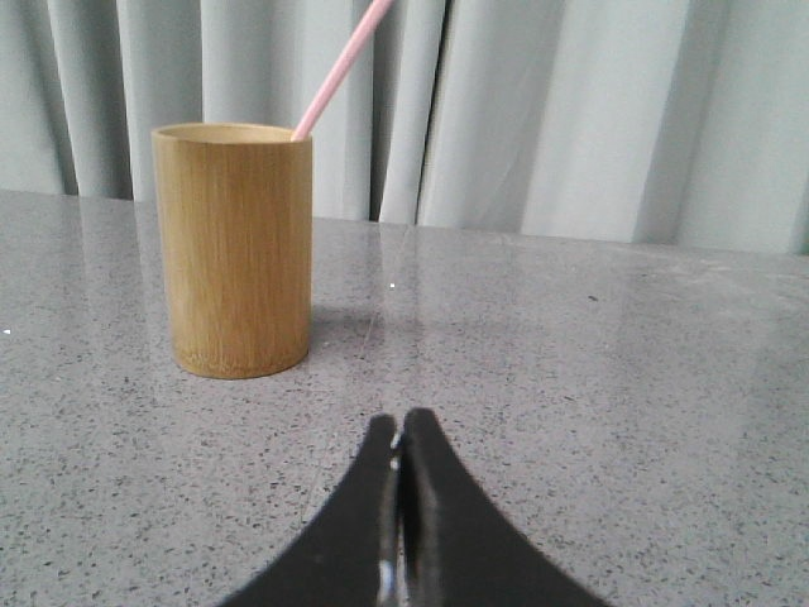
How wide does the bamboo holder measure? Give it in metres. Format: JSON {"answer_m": 0.08}
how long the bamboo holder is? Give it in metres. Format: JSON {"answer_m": 0.15}
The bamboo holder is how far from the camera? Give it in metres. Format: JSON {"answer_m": 0.30}
